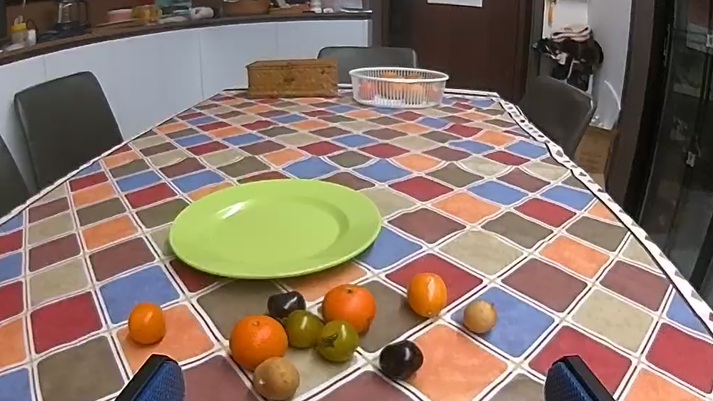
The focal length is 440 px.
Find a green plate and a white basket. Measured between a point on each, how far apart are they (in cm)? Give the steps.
Green plate: at (269, 229), depth ≈ 46.3 cm
White basket: at (387, 88), depth ≈ 104.3 cm
Gap across the image ≈ 37.8 cm
Depth gap = 104.3 − 46.3 = 58.0 cm
Straight-line distance = √(gap across the image² + depth gap²) = √(37.8² + 58.0²) = 69.2 cm
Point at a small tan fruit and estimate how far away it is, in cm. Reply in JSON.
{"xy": [479, 316], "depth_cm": 31.7}
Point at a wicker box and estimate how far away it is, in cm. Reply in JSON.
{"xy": [269, 78], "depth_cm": 116.8}
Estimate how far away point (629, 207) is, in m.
1.96
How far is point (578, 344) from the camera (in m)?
0.31
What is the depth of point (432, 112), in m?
1.03
